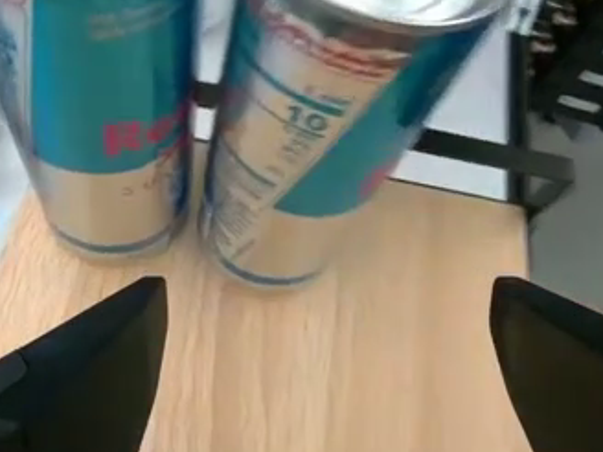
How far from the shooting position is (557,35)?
2.127 feet

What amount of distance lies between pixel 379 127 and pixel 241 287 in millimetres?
102

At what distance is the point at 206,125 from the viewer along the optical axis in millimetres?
239

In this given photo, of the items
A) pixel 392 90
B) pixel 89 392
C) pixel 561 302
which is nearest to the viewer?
pixel 89 392

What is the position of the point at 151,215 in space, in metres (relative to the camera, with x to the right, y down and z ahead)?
(-0.047, -0.003, 0.182)

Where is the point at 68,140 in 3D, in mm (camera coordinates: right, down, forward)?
(-55, -20, 137)

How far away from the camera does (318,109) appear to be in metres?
0.122

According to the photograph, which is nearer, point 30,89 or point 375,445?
point 30,89

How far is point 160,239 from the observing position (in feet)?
0.665

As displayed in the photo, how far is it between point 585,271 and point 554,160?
4.216ft

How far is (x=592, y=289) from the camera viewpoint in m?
1.365

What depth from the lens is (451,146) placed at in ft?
0.717

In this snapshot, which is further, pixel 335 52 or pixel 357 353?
pixel 357 353

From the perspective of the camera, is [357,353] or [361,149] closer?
[361,149]

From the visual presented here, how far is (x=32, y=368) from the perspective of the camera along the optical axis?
2.73 inches

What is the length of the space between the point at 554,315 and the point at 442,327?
0.135 metres

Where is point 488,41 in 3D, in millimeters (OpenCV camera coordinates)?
(160, -160, 513)

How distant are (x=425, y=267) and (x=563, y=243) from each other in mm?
1300

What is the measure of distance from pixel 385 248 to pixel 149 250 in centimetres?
8.8

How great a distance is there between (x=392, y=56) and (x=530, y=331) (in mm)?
53

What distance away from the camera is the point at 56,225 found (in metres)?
0.190

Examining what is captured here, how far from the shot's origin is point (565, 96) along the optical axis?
2.305 feet

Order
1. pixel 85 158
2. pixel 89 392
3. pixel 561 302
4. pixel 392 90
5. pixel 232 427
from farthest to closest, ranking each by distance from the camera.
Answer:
pixel 232 427 > pixel 85 158 > pixel 392 90 > pixel 561 302 > pixel 89 392
